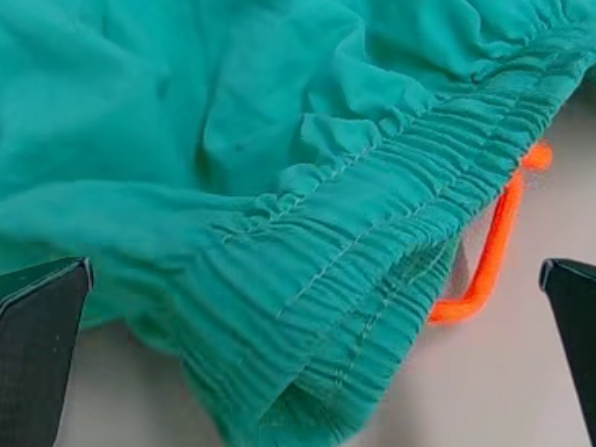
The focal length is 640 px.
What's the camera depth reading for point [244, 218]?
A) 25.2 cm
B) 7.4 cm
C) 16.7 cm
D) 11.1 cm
D)

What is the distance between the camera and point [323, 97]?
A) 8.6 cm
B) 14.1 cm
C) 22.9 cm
B)

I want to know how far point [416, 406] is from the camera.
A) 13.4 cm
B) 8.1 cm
A)

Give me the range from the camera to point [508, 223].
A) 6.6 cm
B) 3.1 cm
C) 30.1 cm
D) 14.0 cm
D)

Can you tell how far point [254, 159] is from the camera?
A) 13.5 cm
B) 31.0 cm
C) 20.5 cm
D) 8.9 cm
A)

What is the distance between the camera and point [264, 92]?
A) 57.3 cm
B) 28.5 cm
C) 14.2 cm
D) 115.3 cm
C)

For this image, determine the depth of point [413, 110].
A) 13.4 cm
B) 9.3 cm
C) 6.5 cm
A)

